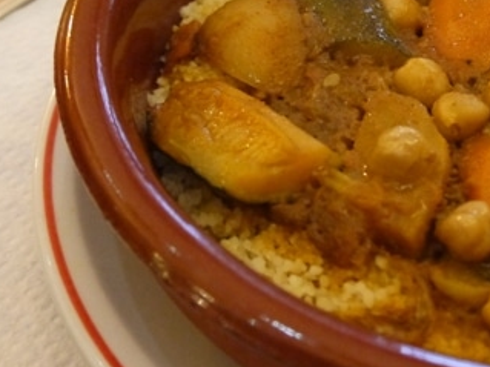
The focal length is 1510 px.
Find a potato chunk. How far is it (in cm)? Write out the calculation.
Location: (235, 140)
Opposite edges: (158, 108), (311, 174)
Apparent span = sqrt((311 - 158)^2 + (174 - 108)^2) = 167 px
True span ≈ 3.9 cm
Depth = focal length * true span / apparent span = 1510 * 3.9 / 167 = 35.3 cm
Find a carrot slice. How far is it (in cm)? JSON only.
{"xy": [473, 3], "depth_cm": 40.0}
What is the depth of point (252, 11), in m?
0.39
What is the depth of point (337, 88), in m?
0.38
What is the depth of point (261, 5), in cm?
39.0
